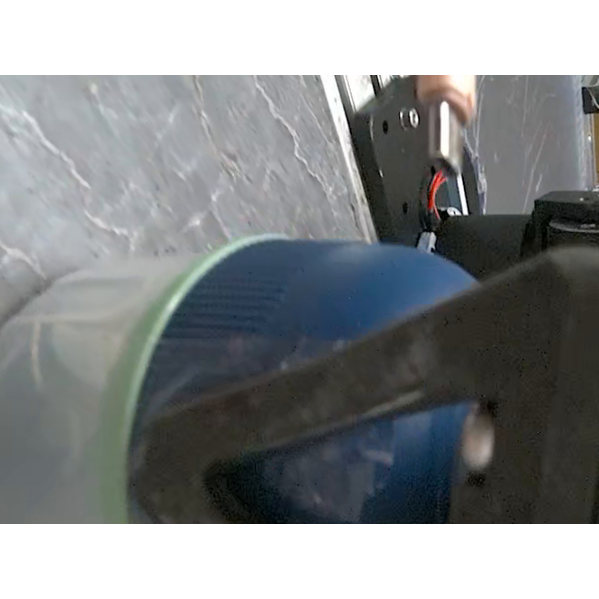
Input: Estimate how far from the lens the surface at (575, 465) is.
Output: The surface at (575, 465) appears at a camera distance of 6.2 centimeters.
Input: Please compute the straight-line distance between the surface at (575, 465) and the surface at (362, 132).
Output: The direct distance between the surface at (575, 465) and the surface at (362, 132) works out to 24.4 centimeters.
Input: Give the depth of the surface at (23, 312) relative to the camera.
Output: The z-distance from the camera to the surface at (23, 312) is 16.2 centimeters.
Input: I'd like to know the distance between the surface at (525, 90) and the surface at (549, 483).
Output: Measured in 3D, the distance from the surface at (525, 90) to the surface at (549, 483) is 50.6 centimeters.
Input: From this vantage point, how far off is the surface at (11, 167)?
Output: The camera sees the surface at (11, 167) at a depth of 16.8 centimeters.
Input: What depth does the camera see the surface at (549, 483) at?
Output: The distance between the camera and the surface at (549, 483) comes out to 6.3 centimeters.
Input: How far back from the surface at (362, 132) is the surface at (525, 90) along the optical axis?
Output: Subtracting the depth of the surface at (362, 132) from that of the surface at (525, 90) gives 21.5 centimeters.
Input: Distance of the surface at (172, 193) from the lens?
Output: The camera depth at the surface at (172, 193) is 20.7 centimeters.
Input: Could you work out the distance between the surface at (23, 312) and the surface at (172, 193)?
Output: The distance from the surface at (23, 312) to the surface at (172, 193) is 6.2 centimeters.
